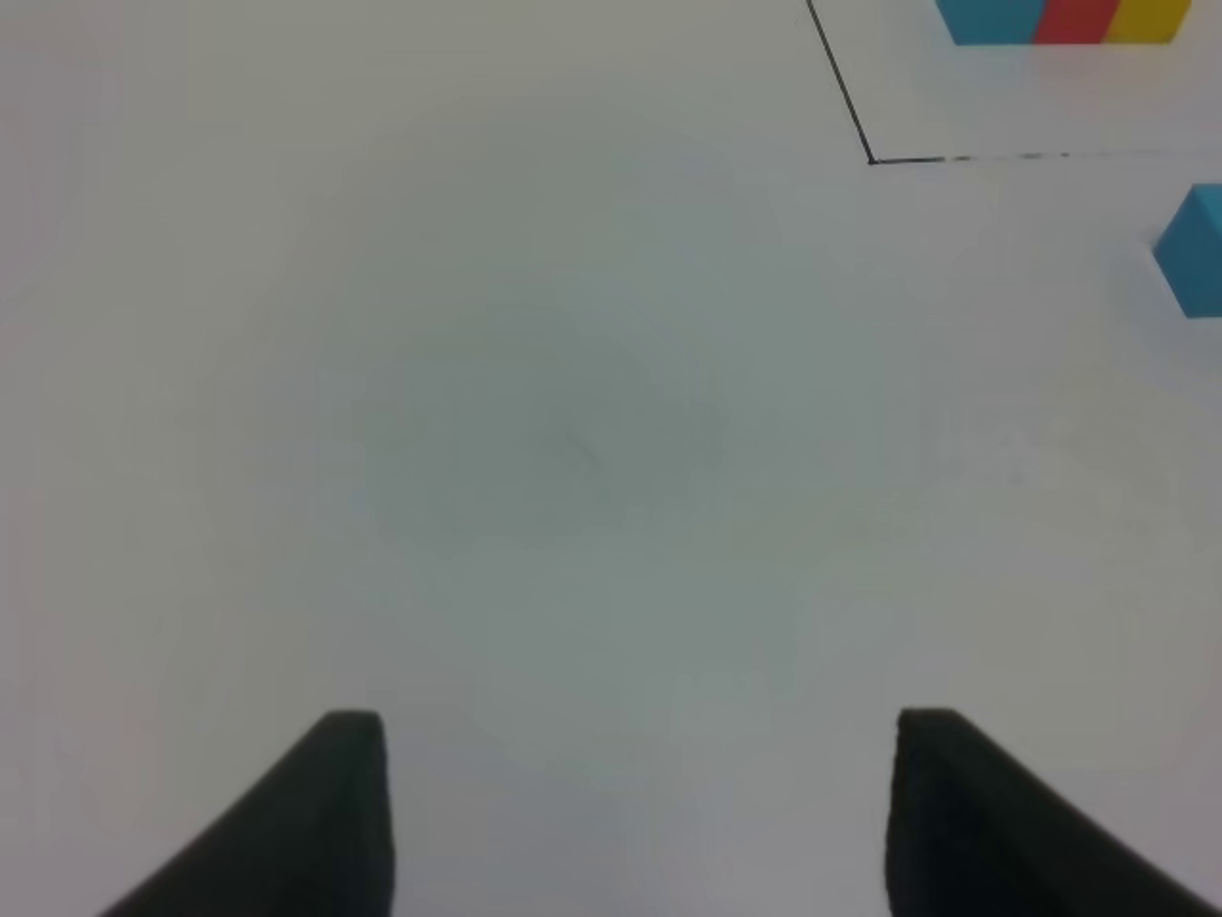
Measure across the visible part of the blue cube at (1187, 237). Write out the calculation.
Actual size ≈ 5.2 cm
Edge pixels: (1187, 193), (1187, 318)
Size in the image = 318 - 193 = 125 px
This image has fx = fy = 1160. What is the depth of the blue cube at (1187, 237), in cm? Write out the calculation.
Distance = focal length × actual size / size in the image = 1160 × 5.2 / 125 = 48.3 cm
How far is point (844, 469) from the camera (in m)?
0.442
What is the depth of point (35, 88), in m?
0.532
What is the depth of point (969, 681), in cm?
39.4
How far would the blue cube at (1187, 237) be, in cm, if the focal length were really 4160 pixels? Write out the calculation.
Distance = focal length × actual size / size in the image = 4160 × 5.2 / 125 = 173.1 cm
